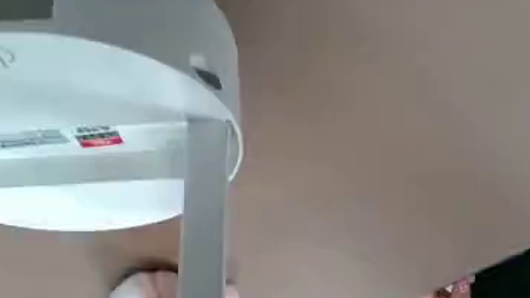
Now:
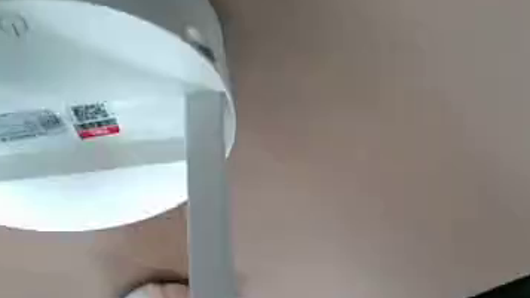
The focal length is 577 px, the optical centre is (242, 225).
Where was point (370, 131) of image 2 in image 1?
[348, 111]
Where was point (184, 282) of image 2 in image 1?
[175, 270]
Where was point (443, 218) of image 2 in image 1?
[428, 199]
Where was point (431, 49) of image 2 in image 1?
[402, 27]
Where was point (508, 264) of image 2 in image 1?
[498, 245]
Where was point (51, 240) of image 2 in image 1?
[40, 230]
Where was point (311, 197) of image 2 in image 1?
[295, 181]
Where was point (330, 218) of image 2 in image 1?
[315, 202]
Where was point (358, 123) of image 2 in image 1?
[336, 104]
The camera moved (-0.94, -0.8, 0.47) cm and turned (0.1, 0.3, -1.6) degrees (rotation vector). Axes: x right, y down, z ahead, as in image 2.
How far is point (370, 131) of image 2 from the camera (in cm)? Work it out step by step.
Match in image 1: (348, 111)
Lens distortion: small
Corrected for the turn = (348, 111) rotated by (-0.1, -0.3, 1.6) degrees = (348, 115)
Parallax in x = 348 − 370 = -22 px
Pixels from centre = 348 − 242 = 106 px
Depth = (focal length × move right − pixels from centre × move ahead) ÷ parallax = (577 × (-0.94) − 106 × 0.47) ÷ (-22) = (-542.38 − 49.82) ÷ (-22) = -592.2 ÷ (-22) = 26.9 cm
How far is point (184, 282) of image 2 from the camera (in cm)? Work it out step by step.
Match in image 1: (175, 270)
Lens distortion: small
Corrected for the turn = (175, 270) rotated by (-0.1, -0.3, 1.6) degrees = (171, 269)
Parallax in x = 171 − 184 = -13 px
Pixels from centre = 171 − 242 = -71 px
Depth = (focal length × move right − pixels from centre × move ahead) ÷ parallax = (577 × (-0.94) − (-71) × 0.47) ÷ (-13) = (-542.38 − (-33.37)) ÷ (-13) = -509.01 ÷ (-13) = 39.2 cm
